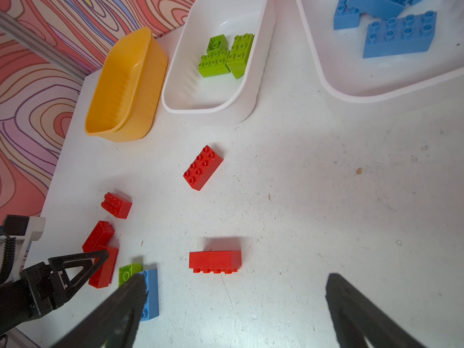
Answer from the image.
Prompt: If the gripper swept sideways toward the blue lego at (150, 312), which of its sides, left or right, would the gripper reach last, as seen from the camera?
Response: left

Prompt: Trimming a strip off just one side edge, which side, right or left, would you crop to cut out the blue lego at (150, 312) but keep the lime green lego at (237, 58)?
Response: left

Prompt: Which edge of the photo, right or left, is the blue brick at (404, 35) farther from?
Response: left

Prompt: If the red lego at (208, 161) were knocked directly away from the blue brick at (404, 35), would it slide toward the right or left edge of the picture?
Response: left

